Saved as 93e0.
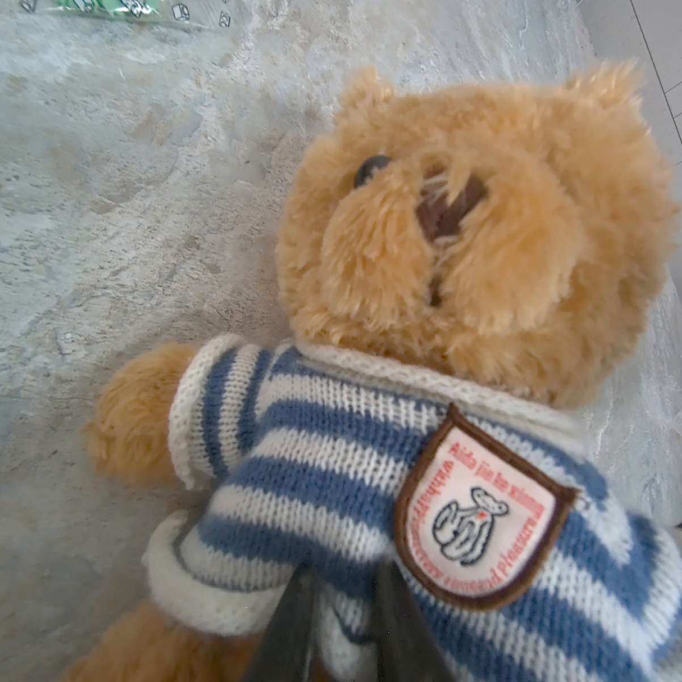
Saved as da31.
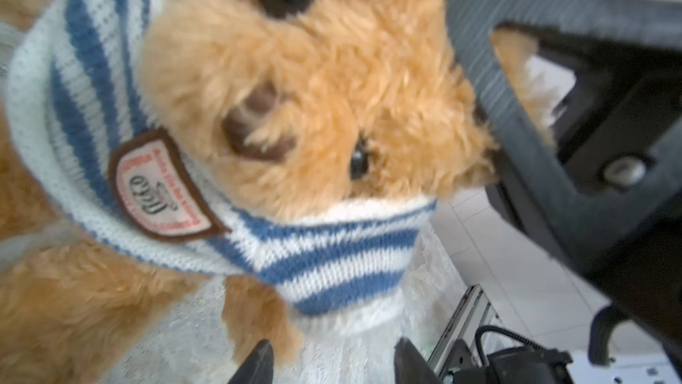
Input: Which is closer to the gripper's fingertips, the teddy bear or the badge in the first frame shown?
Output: the badge
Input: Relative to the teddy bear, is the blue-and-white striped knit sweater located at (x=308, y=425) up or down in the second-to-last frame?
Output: down
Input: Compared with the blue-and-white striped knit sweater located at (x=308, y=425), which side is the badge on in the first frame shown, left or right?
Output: right
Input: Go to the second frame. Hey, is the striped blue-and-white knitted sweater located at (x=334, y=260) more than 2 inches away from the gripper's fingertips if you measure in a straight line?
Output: no
